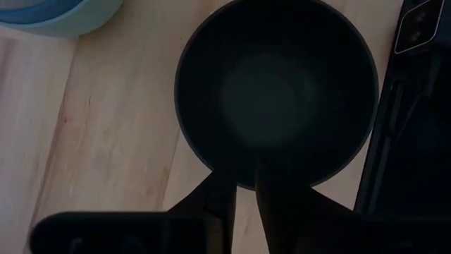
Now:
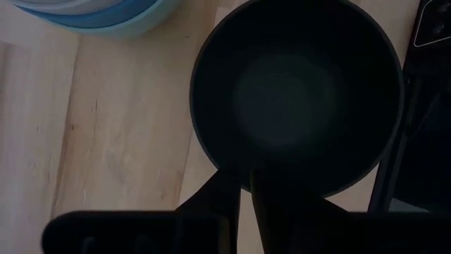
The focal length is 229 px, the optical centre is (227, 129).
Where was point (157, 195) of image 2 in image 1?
[142, 190]
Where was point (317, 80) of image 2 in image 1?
[301, 81]
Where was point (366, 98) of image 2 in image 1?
[346, 98]
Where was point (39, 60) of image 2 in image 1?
[38, 55]
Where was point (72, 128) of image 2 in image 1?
[65, 120]
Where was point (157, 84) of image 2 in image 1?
[149, 81]
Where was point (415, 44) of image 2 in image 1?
[395, 51]
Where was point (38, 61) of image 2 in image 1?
[37, 56]
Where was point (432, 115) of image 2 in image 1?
[414, 120]
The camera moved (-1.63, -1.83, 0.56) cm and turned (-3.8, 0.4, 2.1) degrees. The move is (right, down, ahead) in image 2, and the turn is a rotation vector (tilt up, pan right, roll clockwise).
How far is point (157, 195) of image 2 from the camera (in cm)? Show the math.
Same point in image 1: (142, 190)
Lens distortion: small
Without the rotation = (142, 190) rotated by (3.8, -0.4, -2.1) degrees = (144, 177)
Parallax in y = 177 − 195 = -18 px
Pixels from centre = 177 − 129 = 48 px
Depth = (focal length × move down − pixels from centre × move ahead) / parallax = (229 × (-1.83) − 48 × 0.56) / (-18) = (-419.07 − 26.88) / (-18) = -445.95 / (-18) = 24.8 cm
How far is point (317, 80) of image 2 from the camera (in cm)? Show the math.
Same point in image 1: (301, 81)
Lens distortion: small
Without the rotation = (301, 81) rotated by (3.8, -0.4, -2.1) degrees = (298, 62)
Parallax in x = 298 − 317 = -19 px
Pixels from centre = 298 − 227 = 71 px
Depth = (focal length × move right − pixels from centre × move ahead) / parallax = (229 × (-1.63) − 71 × 0.56) / (-19) = (-373.27 − 39.76) / (-19) = -413.03 / (-19) = 21.7 cm
